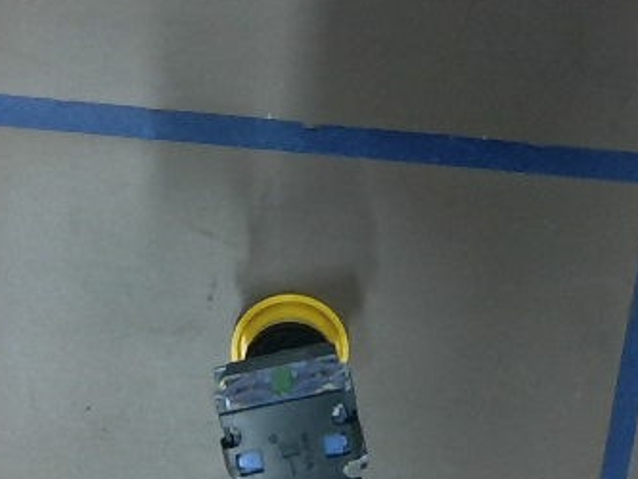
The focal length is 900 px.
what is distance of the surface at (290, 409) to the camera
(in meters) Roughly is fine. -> Roughly 0.23 meters
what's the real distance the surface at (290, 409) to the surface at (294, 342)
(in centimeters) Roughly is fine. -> Roughly 6 centimeters
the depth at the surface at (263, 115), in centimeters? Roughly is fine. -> Roughly 29 centimeters
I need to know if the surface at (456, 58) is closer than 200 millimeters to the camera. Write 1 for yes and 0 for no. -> 0
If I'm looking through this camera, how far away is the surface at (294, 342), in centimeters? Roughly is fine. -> Roughly 30 centimeters
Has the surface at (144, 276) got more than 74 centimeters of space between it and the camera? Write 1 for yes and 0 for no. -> 0
